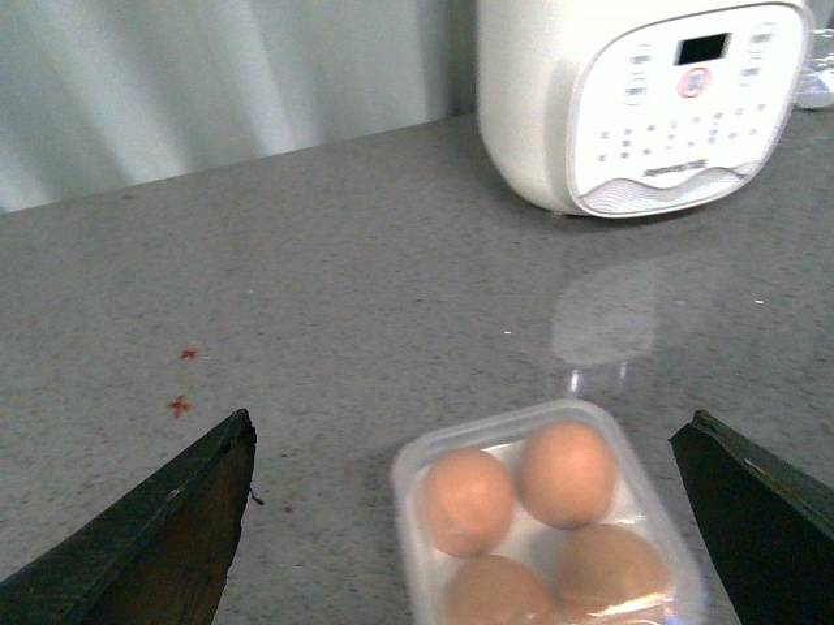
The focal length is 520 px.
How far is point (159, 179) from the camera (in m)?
0.567
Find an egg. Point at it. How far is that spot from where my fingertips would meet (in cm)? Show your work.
Where the fingertips would meet: at (461, 429), depth ≈ 10.2 cm
Egg: at (566, 462), depth ≈ 20.3 cm
Ahead = object depth - fingertip depth = 20.3 - 10.2 = 10.1 cm
Right of the fingertips ≈ 5.0 cm
Down from the fingertips ≈ 3.4 cm
Straight-line distance = √(ahead² + right² + down²) = √(10.1² + 5.0² + 3.4²) = 11.8 cm
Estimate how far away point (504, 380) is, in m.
0.308
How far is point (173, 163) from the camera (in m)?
0.559
